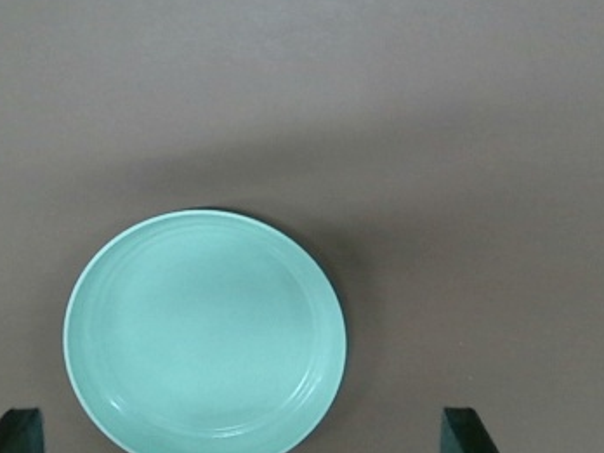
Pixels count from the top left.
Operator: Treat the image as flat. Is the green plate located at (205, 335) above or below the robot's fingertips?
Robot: Above.
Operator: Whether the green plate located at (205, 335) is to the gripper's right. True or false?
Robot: False.
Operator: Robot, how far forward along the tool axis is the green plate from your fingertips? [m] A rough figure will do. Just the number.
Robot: 0.32
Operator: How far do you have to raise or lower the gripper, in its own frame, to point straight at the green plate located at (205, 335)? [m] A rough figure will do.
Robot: down 0.09
